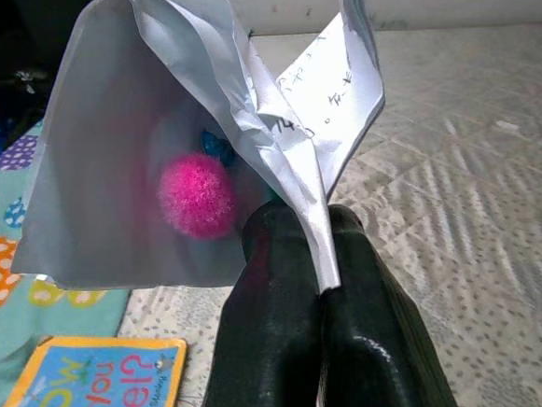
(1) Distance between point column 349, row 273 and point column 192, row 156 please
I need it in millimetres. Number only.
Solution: 62
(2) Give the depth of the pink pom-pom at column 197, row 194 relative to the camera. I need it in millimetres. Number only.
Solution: 106
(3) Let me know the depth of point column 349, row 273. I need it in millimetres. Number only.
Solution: 64
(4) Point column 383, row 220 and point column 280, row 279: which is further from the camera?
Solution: point column 383, row 220
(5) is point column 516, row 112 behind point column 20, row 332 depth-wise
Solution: Yes.
